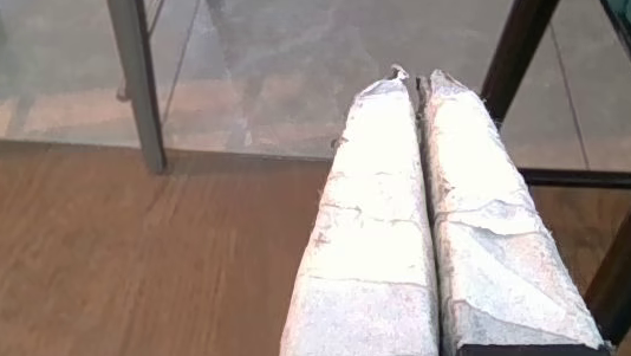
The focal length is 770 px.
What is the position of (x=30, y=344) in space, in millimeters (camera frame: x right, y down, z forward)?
(-317, 185, 877)

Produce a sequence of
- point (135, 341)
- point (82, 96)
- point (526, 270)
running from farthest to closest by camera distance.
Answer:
point (82, 96), point (135, 341), point (526, 270)

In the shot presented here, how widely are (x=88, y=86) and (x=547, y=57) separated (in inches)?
28.46

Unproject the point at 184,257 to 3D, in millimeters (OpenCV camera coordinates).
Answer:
(-159, 96, 959)

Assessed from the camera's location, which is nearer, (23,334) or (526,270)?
(526,270)

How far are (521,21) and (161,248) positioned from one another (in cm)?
52.2

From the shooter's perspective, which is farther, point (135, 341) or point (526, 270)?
point (135, 341)

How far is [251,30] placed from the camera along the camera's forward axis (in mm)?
1259

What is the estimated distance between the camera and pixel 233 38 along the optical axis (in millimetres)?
1244

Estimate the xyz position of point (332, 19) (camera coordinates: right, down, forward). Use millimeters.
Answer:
(30, -267, 1284)

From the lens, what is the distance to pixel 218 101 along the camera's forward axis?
1.145 meters

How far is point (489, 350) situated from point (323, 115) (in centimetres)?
105.8

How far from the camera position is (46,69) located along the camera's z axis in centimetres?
118.0

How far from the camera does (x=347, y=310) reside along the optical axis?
0.087 metres

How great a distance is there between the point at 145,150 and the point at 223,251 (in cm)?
17.6

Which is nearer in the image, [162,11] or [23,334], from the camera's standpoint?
[23,334]

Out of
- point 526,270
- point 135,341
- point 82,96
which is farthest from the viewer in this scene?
point 82,96

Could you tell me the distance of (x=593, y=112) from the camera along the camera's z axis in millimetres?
1145

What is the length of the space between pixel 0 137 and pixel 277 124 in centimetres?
38.4

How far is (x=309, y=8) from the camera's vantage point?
130.4 centimetres

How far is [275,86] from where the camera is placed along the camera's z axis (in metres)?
1.167

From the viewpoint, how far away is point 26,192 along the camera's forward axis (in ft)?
3.348

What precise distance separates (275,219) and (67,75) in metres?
0.423
